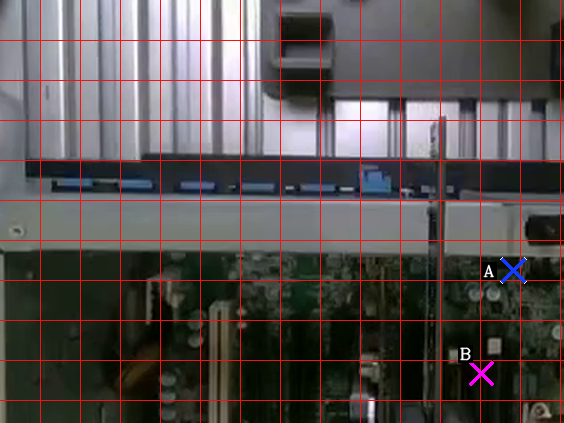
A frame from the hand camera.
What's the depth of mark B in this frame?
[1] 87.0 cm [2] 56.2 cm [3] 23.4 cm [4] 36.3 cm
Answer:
4
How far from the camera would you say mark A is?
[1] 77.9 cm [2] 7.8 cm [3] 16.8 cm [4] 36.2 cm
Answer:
4
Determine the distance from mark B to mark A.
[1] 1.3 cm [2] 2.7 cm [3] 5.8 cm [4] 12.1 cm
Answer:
3
